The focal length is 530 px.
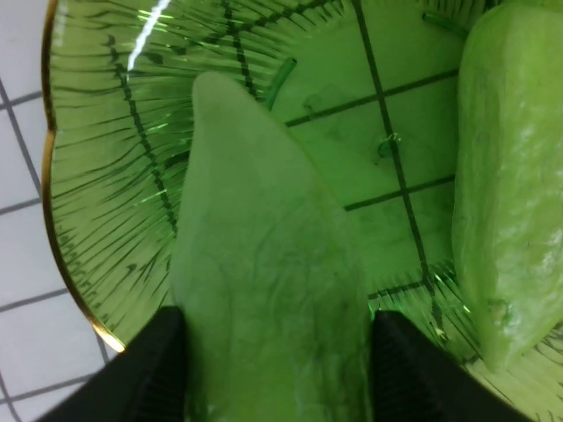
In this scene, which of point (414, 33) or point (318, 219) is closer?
point (318, 219)

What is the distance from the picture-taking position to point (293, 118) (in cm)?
20.8

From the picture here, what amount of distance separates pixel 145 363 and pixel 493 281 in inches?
5.33

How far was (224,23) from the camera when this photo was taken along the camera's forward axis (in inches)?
7.81

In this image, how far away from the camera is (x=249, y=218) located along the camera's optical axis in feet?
0.349

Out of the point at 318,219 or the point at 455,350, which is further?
the point at 455,350

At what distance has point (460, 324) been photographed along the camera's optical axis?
0.221 meters

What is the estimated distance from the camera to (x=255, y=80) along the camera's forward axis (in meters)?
0.205

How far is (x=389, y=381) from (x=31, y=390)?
19.0cm

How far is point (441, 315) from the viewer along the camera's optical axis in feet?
0.726

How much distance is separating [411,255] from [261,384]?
133mm

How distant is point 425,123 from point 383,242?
0.050 metres

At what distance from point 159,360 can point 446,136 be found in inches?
6.12

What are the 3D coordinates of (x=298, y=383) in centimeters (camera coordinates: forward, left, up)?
(9.9, -0.3, -3.2)

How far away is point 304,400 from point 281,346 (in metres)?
0.011

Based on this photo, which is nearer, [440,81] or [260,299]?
[260,299]

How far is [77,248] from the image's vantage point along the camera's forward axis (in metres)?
0.182

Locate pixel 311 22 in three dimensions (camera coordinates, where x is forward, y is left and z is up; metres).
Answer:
(0.201, -0.011, 0.071)

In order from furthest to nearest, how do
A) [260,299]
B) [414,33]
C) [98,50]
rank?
[414,33], [98,50], [260,299]

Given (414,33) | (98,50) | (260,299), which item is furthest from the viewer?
(414,33)

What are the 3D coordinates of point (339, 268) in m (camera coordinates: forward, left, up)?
(0.106, -0.012, -0.012)

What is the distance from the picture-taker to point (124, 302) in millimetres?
192

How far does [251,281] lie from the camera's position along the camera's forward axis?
10.3cm
